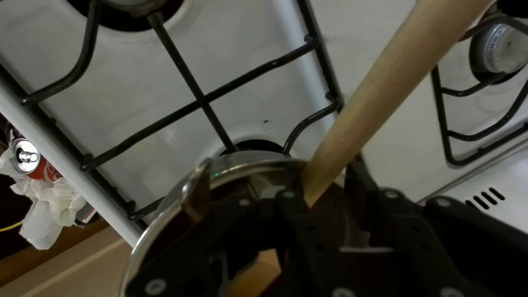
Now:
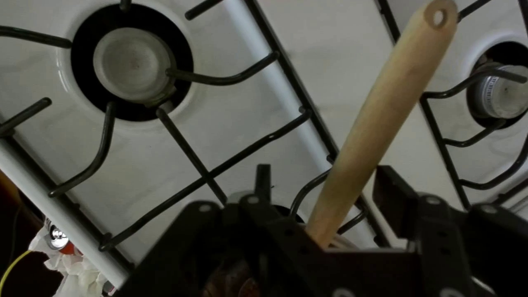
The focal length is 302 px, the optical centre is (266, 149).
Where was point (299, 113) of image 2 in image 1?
[304, 41]
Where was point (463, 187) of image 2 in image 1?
[450, 138]
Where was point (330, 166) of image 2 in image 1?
[329, 102]
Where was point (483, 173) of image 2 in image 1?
[470, 126]
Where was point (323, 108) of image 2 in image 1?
[329, 39]
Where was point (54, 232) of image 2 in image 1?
[21, 155]
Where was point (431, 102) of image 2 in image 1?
hidden
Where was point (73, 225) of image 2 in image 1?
[48, 141]
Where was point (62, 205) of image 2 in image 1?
[34, 118]
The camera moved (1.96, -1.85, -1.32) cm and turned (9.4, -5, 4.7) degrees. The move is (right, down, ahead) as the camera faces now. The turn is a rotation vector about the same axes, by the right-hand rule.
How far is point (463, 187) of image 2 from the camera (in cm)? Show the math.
In image 1: (450, 138)
Lens distortion: small
With the camera's turn undone = (450, 138) rotated by (-9.4, 5, -4.7) degrees = (489, 171)
Shift in x = 489 − 463 = 26 px
Pixels from centre = 489 − 266 = 223 px
Depth = (focal length × move right − pixels from centre × move ahead) ÷ shift = (302 × 1.96 − 223 × (-1.32)) ÷ 26 = (591.92 − (-294.36)) ÷ 26 = 886.28 ÷ 26 = 34.1 cm
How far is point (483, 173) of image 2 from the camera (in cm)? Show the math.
In image 1: (470, 126)
Lens distortion: small
With the camera's turn undone = (470, 126) rotated by (-9.4, 5, -4.7) degrees = (509, 157)
Shift in x = 509 − 483 = 26 px
Pixels from centre = 509 − 266 = 243 px
Depth = (focal length × move right − pixels from centre × move ahead) ÷ shift = (302 × 1.96 − 243 × (-1.32)) ÷ 26 = (591.92 − (-320.76)) ÷ 26 = 912.68 ÷ 26 = 35.1 cm
